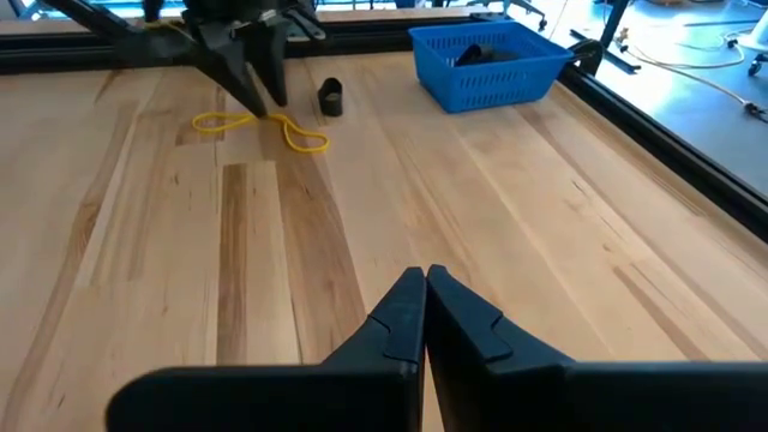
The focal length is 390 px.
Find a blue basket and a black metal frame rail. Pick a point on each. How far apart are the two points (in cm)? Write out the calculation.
Blue basket: pixel (492, 84), depth ≈ 41.0 cm
Black metal frame rail: pixel (54, 52), depth ≈ 44.8 cm
Difference across the image ≈ 50.0 cm
Depth difference = 44.8 − 41.0 = 3.8 cm
Straight-line distance = √(difference across the image² + depth difference²) = √(50.0² + 3.8²) = 50.1 cm
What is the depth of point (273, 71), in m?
0.372
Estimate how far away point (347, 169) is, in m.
0.345
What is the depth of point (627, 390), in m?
0.034
